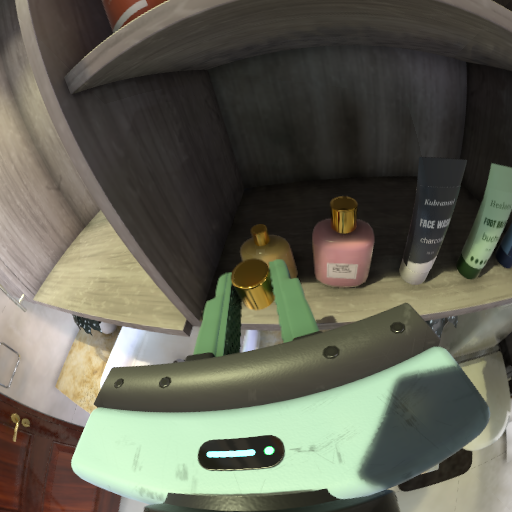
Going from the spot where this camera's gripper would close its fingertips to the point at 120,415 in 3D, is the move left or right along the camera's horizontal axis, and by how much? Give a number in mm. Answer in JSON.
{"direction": "left", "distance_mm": 40}

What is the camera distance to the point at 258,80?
11.27 inches

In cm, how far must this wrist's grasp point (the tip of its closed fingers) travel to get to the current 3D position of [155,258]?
9.3

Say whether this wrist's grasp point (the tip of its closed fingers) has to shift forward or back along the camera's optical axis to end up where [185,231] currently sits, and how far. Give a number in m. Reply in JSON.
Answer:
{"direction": "forward", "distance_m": 0.079}

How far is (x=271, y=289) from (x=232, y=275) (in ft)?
0.083

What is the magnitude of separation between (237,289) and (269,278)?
2.0 cm

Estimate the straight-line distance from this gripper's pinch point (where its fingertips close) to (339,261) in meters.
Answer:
0.092

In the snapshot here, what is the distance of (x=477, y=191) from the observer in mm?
258

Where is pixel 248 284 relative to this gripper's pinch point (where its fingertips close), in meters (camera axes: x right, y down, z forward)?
(-0.003, 0.001, -0.024)

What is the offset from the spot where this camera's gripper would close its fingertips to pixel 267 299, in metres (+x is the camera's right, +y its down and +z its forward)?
(0.008, 0.011, -0.015)

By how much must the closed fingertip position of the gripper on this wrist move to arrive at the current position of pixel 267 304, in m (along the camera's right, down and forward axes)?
(0.008, 0.015, -0.012)

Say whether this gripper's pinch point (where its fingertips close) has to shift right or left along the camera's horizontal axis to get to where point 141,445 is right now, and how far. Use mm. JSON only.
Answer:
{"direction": "left", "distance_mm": 28}

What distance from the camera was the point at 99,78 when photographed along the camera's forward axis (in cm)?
8.8

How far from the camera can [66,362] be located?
772 millimetres

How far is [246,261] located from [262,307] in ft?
0.102

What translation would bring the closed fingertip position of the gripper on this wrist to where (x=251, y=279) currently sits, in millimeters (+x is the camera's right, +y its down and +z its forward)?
(-2, -2, -22)

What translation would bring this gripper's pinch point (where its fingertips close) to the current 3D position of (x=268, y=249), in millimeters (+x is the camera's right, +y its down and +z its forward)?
(13, -22, 64)

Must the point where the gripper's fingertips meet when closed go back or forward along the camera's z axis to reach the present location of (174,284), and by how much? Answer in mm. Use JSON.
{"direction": "forward", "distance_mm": 55}

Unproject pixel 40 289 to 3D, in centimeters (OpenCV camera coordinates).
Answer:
(-58.4, 9.1, 40.3)

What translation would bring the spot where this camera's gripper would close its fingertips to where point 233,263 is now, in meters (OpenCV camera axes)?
(-0.029, -0.006, 0.146)
